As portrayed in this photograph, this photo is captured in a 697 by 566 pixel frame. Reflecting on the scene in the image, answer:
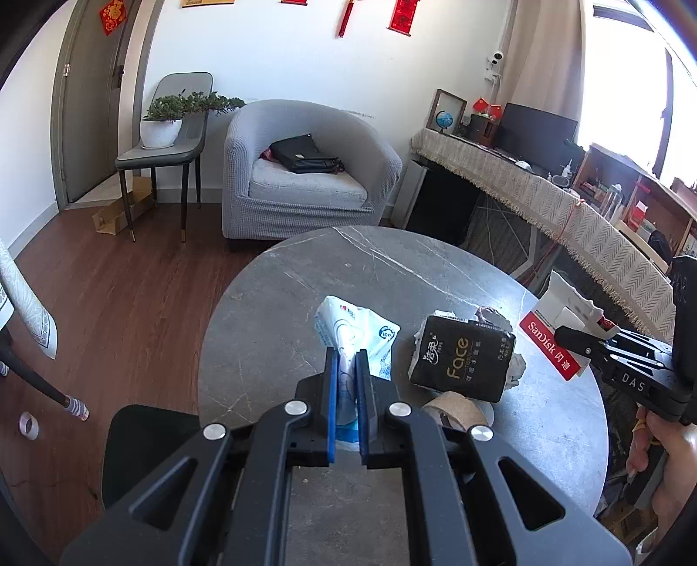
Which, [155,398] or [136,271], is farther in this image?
[136,271]

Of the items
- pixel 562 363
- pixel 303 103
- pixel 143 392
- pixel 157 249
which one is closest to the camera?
pixel 562 363

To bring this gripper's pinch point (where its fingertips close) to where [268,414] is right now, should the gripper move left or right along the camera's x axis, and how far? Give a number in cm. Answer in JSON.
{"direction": "left", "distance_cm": 2.4}

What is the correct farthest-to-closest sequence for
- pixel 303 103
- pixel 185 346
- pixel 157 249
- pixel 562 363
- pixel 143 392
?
pixel 303 103 > pixel 157 249 > pixel 185 346 > pixel 143 392 > pixel 562 363

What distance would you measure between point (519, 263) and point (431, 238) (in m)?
1.20

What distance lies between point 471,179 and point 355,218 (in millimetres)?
607

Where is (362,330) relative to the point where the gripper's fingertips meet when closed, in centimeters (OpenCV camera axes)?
(0.8, -1.4, 0.2)

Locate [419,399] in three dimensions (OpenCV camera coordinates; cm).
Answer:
(5.7, 8.5, 18.8)

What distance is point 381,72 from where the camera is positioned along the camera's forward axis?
116.8 centimetres

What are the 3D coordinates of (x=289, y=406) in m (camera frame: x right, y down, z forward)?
(-0.018, 0.038, 0.078)

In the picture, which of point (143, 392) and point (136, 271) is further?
point (136, 271)

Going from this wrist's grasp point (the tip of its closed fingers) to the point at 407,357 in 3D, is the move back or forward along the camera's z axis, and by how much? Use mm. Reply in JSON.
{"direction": "forward", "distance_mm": 91}

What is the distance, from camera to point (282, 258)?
28.8 cm

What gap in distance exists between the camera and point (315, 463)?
0.07 metres

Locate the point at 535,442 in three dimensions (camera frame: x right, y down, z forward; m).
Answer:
(0.171, 0.139, 0.166)

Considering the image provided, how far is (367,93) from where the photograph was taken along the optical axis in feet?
4.11

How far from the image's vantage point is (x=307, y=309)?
9.36 inches

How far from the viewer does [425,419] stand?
0.07 m

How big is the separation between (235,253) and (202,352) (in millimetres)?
1046

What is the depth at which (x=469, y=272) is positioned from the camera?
37.5 cm

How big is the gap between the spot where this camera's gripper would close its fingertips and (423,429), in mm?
67

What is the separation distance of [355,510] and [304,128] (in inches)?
58.80

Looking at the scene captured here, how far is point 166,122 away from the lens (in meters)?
0.80

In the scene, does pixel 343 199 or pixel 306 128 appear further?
pixel 306 128

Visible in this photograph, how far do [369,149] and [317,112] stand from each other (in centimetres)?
44.3

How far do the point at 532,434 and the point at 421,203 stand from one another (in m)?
1.51

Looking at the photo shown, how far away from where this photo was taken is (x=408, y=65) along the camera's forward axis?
115.2 centimetres
